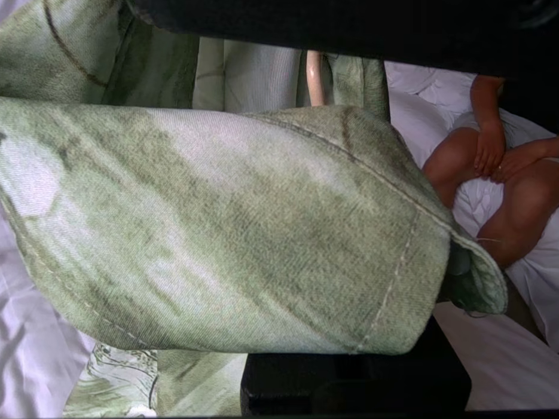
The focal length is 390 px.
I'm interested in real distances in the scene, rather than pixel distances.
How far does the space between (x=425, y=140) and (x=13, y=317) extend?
1.268 metres

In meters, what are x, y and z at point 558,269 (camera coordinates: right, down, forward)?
(0.791, 0.171, 1.057)

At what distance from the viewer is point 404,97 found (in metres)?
1.507

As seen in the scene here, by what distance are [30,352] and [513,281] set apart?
125.4cm

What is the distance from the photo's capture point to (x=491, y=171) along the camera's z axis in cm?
116.0

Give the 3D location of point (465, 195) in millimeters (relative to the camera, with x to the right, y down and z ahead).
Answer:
(610, -45, 1244)

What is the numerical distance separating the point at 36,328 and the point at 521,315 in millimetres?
1275

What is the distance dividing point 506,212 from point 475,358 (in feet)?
2.237

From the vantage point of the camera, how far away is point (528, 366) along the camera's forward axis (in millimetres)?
571

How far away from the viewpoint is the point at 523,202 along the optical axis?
1055 mm

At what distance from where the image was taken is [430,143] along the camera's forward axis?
4.379 feet

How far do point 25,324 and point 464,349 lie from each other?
60.5cm

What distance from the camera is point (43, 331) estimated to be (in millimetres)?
470

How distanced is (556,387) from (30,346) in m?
0.722

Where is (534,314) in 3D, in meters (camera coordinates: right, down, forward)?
(0.773, 0.318, 1.133)

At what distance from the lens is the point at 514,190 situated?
1081 millimetres

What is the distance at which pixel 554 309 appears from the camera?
107.1 cm

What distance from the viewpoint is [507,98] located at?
1.265 m
